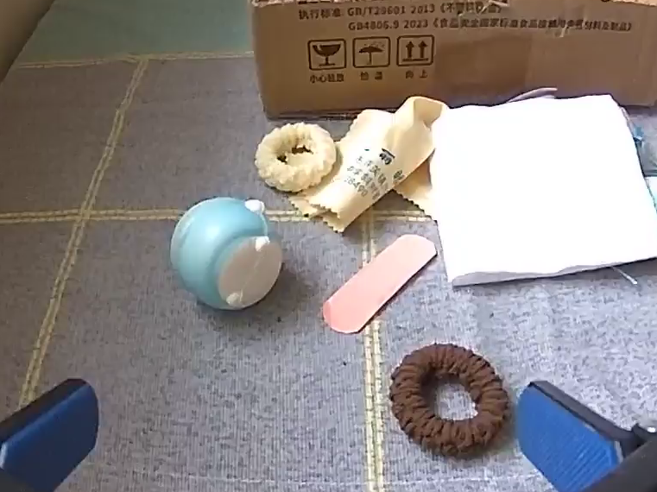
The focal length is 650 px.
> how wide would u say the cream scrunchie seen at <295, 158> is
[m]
0.043
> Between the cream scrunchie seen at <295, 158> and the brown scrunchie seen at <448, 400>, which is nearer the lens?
brown scrunchie
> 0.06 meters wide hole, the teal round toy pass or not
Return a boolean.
true
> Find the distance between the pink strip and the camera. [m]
0.281
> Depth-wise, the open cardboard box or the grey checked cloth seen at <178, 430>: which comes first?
grey checked cloth
